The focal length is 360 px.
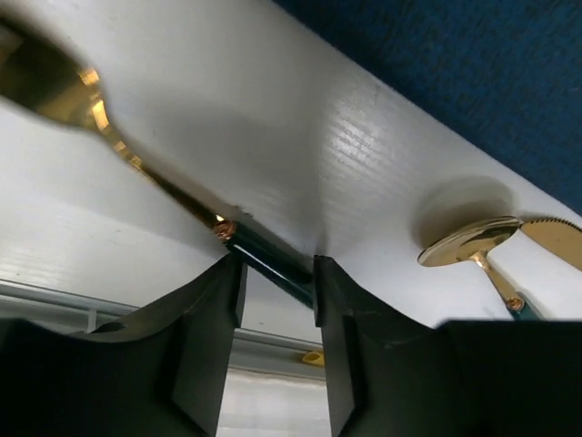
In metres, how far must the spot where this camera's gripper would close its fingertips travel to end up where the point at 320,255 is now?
0.019

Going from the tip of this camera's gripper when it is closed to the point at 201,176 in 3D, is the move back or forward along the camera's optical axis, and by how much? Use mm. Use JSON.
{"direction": "back", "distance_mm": 38}

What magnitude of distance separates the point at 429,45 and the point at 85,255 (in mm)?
135

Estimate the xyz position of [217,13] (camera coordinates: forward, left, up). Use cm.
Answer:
(7.7, 1.6, 4.6)

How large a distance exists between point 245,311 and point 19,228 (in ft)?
0.335

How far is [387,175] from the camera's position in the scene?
11.8 centimetres

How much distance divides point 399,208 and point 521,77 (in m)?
0.055

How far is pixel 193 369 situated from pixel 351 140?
75 mm

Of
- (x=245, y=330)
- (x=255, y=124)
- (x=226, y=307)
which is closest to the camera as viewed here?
(x=255, y=124)

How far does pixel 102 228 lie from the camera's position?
0.126 metres

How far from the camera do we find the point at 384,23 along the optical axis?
0.077 metres

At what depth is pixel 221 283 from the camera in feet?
0.370

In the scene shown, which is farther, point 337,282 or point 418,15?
point 337,282

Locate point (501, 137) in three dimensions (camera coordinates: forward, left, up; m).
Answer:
(0.103, -0.061, 0.025)

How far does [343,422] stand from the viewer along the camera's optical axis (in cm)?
7.6

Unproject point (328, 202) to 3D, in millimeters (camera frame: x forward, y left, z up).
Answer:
(126, -13, 7)

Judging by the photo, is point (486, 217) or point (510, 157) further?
point (486, 217)

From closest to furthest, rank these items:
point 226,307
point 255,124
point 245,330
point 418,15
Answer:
point 418,15, point 255,124, point 226,307, point 245,330

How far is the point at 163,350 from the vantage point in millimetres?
64

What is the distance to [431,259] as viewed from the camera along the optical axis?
0.147 metres

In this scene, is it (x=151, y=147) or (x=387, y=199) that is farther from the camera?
(x=387, y=199)

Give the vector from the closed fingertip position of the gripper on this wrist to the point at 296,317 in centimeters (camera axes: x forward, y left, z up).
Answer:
(4.2, -0.9, -3.4)

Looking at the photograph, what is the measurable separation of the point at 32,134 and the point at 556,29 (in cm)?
13.4

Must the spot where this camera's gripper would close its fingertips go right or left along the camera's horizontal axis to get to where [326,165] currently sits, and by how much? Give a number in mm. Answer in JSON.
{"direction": "right", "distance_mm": 17}

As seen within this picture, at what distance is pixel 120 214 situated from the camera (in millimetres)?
122

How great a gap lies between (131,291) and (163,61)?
0.360 feet

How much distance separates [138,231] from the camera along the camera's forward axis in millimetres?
129
